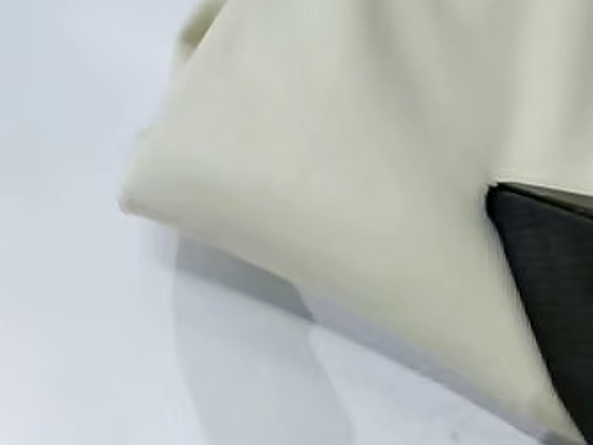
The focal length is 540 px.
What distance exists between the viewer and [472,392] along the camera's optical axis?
10.8 cm

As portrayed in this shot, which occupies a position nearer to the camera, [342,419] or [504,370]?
[504,370]

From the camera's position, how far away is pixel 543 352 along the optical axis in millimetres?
85

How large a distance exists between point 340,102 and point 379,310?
0.131 ft

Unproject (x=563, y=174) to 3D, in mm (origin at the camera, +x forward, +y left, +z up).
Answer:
(104, -50, 9)

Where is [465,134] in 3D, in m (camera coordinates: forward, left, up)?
(0.108, -0.033, 0.017)

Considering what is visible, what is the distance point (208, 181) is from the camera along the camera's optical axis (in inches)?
3.81

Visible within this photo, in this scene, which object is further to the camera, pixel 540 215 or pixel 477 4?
pixel 477 4

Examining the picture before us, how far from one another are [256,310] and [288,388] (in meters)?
0.020

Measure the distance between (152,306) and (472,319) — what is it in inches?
3.51

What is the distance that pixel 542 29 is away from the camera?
0.112 metres

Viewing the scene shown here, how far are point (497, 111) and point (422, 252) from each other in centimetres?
3.7

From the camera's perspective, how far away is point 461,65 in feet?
0.370

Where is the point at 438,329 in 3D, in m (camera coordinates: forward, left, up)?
(0.091, -0.023, -0.017)

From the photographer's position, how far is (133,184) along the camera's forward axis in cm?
10.2

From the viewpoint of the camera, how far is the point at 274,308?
13.2cm

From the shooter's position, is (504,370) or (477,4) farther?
(477,4)

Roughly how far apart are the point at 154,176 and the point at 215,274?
4.9cm

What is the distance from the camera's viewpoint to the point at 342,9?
0.115 m

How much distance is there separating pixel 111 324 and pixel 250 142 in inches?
3.26

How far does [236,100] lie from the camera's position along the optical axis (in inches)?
3.93
